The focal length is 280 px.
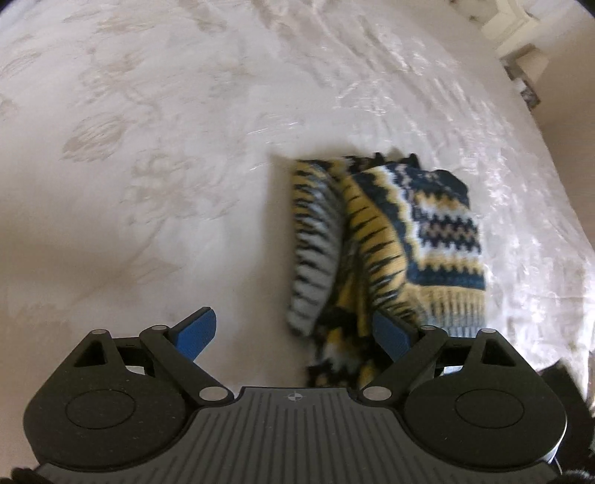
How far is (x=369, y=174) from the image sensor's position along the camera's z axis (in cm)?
23.4

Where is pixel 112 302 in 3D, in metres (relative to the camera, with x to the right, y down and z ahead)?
(-0.119, 0.036, 0.149)

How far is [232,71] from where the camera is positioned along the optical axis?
0.217m

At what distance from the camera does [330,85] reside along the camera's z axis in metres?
0.266

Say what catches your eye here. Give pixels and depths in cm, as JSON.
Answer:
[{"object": "bedspread", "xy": [186, 168], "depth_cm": 18.8}, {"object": "knitted garment", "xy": [391, 238], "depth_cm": 21.3}]

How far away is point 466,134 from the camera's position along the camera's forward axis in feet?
1.271

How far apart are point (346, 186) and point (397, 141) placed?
0.116 m

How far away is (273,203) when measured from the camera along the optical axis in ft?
0.708

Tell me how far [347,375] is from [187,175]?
0.188m

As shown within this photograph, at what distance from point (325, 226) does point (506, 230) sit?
1.167 feet

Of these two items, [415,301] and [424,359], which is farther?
[415,301]

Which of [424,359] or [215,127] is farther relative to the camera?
[215,127]

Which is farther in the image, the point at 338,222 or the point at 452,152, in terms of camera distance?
the point at 452,152

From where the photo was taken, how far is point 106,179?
0.161 metres

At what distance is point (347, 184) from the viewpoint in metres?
0.228

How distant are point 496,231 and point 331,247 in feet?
1.012

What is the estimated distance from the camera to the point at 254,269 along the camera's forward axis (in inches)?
7.73

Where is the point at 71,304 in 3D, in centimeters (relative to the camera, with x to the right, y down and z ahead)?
(-14.8, 3.8, 13.6)
